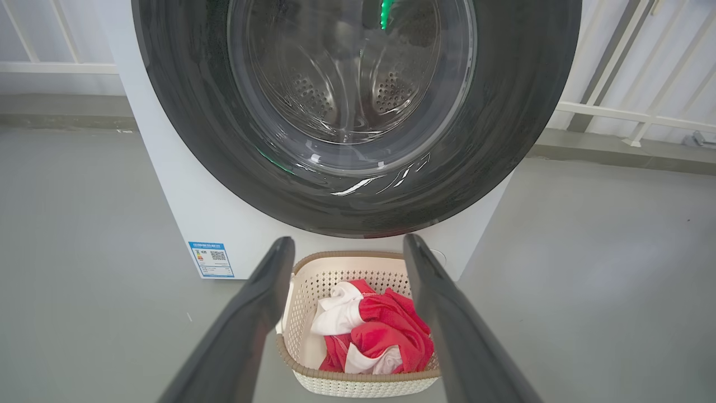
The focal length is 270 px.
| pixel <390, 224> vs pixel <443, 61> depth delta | 4.0 in. |
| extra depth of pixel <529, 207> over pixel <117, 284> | 22.0 in. |
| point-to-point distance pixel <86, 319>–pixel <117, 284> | 3.4 in. |
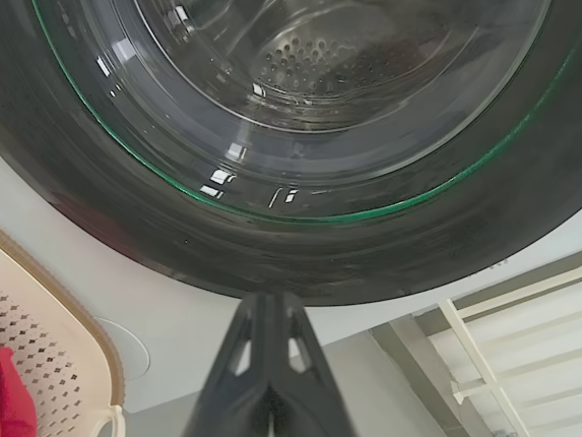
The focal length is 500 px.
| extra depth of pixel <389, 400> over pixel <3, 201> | 45.4 in. |
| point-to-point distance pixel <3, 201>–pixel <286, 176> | 10.4 in. |
